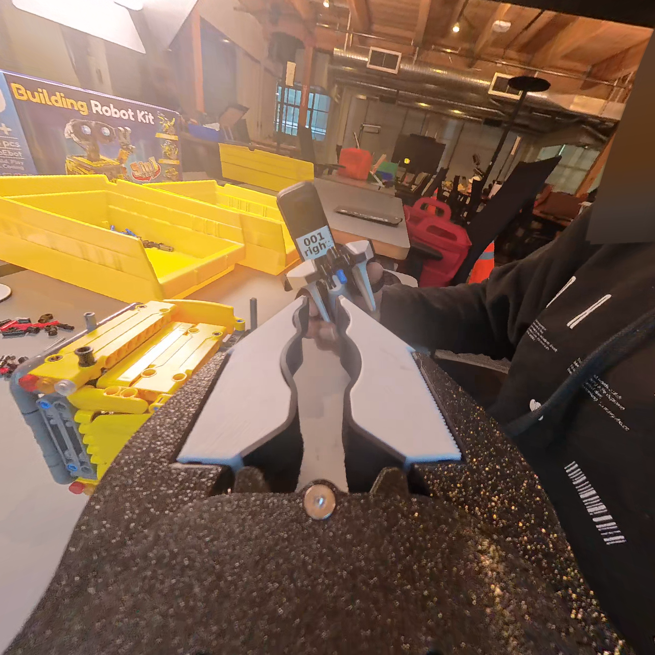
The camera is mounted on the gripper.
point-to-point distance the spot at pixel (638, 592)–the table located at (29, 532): 0.33 m
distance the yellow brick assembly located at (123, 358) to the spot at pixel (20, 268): 0.40 m
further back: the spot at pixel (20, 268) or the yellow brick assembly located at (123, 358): the spot at pixel (20, 268)
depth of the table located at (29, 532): 0.16 m
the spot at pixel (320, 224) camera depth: 0.31 m
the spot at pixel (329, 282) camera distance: 0.18 m
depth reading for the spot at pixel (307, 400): 0.29 m
